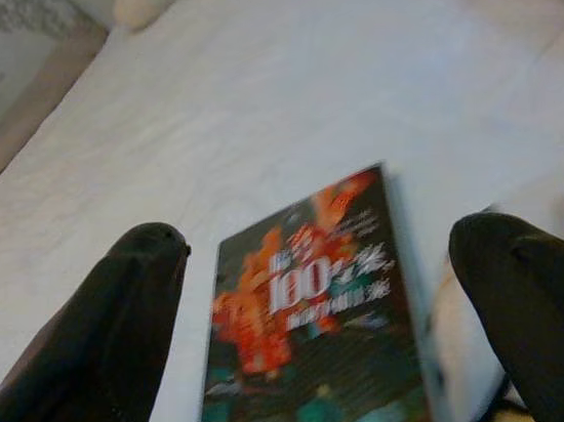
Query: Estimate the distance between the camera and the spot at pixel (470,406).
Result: 14.8 centimetres
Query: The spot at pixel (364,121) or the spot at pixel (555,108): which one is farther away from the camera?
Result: the spot at pixel (364,121)
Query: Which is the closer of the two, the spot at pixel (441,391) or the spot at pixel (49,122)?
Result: the spot at pixel (441,391)
